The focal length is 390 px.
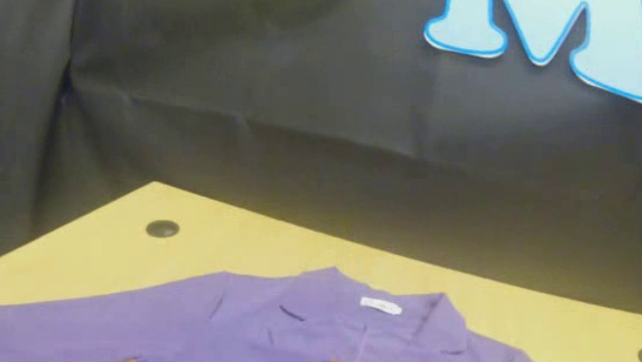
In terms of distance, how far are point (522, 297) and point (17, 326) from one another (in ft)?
2.203

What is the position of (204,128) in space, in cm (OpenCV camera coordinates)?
(-21.3, -11.3, 67.0)

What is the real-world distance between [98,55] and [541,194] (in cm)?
93.3

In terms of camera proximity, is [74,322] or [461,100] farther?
[461,100]

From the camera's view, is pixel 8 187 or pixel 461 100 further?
pixel 8 187

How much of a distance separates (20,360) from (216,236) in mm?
365

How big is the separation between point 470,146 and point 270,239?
34.6cm

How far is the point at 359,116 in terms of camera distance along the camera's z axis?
0.563m

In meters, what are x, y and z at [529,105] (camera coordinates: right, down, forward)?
(0.297, -0.120, 0.459)

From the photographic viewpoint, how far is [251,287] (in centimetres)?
45.7

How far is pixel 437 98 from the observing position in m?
0.512

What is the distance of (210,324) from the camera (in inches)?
15.04

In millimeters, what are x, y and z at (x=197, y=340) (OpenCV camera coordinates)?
(-126, 195, 355)

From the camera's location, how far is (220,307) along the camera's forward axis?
1.359 ft

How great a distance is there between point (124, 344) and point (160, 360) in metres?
0.045

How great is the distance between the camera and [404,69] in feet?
1.709

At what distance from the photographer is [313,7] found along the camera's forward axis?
1.776 ft

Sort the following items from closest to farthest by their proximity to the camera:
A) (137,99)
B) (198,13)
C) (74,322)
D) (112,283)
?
(74,322), (112,283), (198,13), (137,99)

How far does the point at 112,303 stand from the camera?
0.375 m

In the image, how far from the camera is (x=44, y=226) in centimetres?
84.2

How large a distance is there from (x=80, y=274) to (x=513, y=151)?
634mm

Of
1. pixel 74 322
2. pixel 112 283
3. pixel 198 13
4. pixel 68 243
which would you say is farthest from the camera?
pixel 198 13

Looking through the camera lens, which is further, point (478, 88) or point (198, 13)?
point (198, 13)
